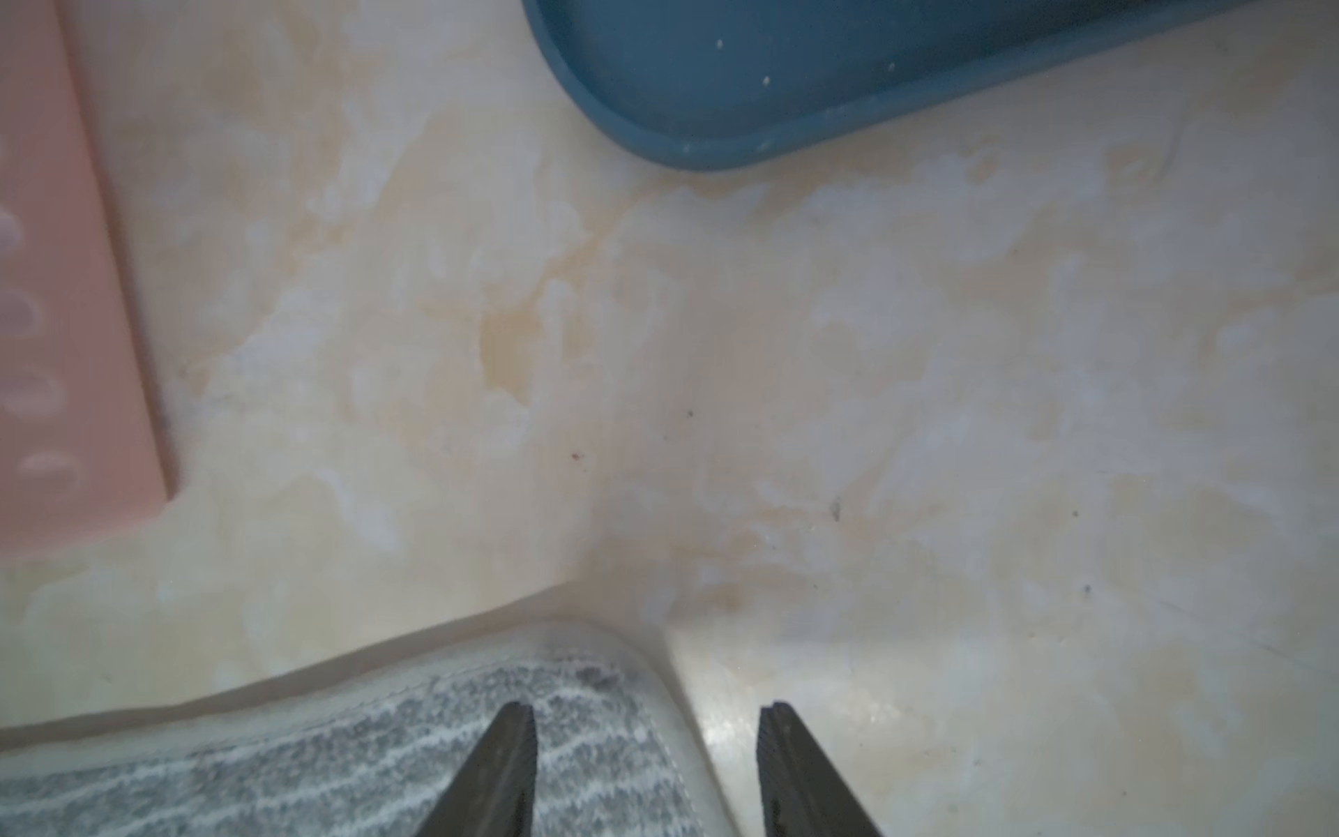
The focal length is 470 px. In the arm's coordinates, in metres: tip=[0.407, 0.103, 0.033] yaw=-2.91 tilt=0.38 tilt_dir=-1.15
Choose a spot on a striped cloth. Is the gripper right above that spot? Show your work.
Striped cloth: at (347, 768)
Spot straight below the gripper: (671, 651)
Error right in the picture ≈ -0.084 m
Error up in the picture ≈ -0.034 m
Picture right, in the arm's axes = (cos(yaw), sin(yaw)) = (cos(-2.91), sin(-2.91)) = (-0.973, -0.230)
Picture up, in the arm's axes = (-sin(yaw), cos(yaw)) = (0.230, -0.973)
Move = error right * picture right + error up * picture up = -0.084 * (-0.973, -0.230) + (-0.034) * (0.230, -0.973) = (0.074, 0.052) m
Goal = tip + move = (0.407, 0.103) + (0.074, 0.052) = (0.481, 0.155) m
Distance to move = sqrt(0.074^2 + 0.052^2) = 0.090 m
Lined up (within 0.02 m)? 0.090 >= 0.02, so no
